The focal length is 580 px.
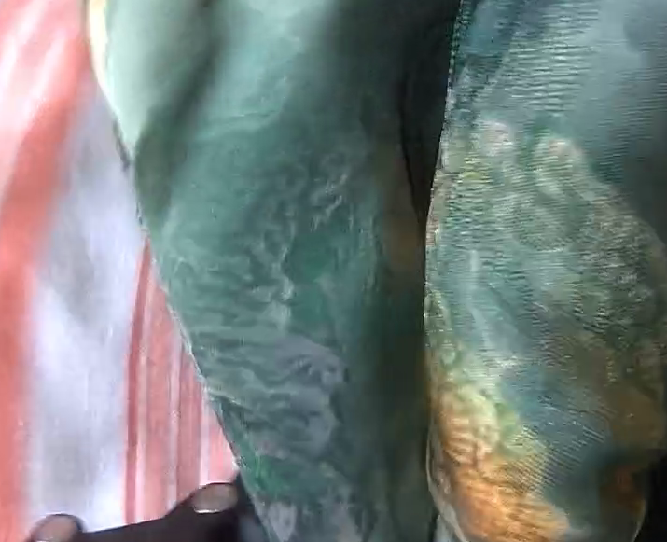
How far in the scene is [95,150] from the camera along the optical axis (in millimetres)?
151

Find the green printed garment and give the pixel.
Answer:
[494, 180]

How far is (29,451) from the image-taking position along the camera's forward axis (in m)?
0.12

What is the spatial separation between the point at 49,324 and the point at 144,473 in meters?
0.04

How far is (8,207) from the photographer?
0.461 ft

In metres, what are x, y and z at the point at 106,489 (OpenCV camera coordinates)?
(-0.059, 0.053, 0.128)

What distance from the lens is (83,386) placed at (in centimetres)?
13.5

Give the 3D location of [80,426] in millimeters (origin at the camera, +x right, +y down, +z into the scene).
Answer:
(-65, 38, 131)

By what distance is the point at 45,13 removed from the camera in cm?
15.6

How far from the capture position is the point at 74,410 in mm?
132

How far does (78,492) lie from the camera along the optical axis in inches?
4.92

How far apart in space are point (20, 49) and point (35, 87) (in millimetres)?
16

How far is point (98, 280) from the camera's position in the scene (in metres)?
0.14
